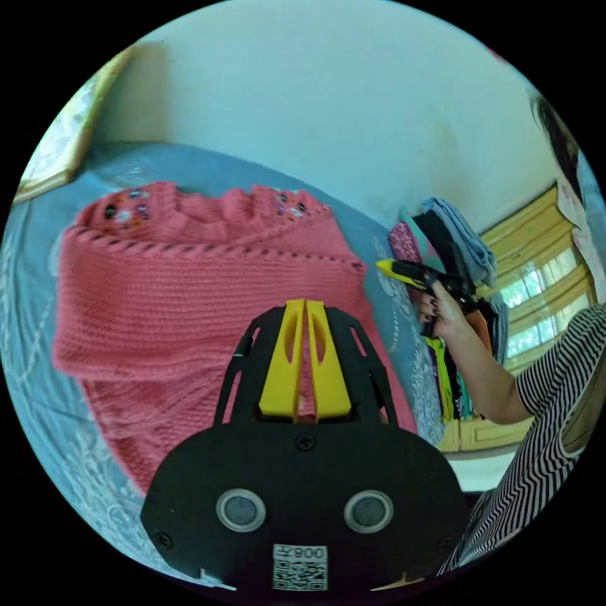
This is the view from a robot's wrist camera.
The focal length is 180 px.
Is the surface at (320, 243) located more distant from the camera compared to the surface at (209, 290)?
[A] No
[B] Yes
B

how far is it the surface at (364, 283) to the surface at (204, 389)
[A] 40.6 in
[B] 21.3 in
B

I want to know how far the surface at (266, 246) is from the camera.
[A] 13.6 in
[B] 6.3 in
A

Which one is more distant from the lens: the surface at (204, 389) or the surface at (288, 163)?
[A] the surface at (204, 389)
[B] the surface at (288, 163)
B

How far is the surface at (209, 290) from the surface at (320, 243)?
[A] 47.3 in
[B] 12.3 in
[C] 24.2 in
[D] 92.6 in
B

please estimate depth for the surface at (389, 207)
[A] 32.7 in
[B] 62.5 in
A

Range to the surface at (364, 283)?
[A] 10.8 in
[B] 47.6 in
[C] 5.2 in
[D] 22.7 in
D

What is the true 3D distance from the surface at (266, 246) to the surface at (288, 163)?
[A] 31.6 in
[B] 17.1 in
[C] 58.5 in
B

